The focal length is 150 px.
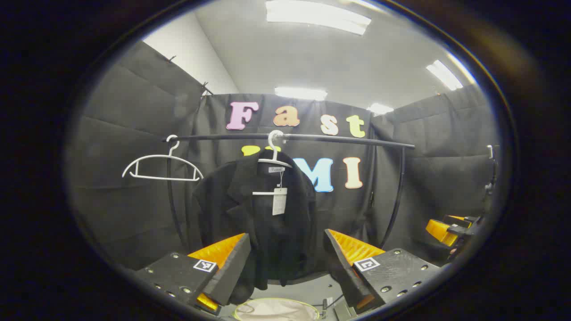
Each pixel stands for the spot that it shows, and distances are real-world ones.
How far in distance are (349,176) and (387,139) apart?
48.9 cm

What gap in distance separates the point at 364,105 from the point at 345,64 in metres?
1.40

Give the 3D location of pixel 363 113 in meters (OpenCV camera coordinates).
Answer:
(0.798, -0.563, 1.211)

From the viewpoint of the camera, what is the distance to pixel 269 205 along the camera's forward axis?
1.251 feet

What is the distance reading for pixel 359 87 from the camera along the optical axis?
2121 millimetres

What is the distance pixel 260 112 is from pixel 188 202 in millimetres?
1096

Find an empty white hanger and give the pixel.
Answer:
[161, 166]

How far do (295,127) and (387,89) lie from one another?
242.4 centimetres

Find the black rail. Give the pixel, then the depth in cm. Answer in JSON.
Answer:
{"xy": [338, 140], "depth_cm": 37.7}

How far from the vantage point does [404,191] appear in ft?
2.67

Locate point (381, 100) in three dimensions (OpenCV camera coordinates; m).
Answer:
(2.103, -1.530, 2.299)

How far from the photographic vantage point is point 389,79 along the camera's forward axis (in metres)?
1.63

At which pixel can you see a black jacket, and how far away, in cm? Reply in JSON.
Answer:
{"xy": [263, 223], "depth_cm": 36.6}

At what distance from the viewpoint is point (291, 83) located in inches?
95.63

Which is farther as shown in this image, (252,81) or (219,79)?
(252,81)

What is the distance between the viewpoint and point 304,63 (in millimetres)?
1803

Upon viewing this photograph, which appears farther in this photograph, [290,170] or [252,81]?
[252,81]

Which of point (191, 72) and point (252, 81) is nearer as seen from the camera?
point (191, 72)

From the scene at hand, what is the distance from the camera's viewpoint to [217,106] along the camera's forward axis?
44.69 inches

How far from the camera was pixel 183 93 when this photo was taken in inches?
34.17
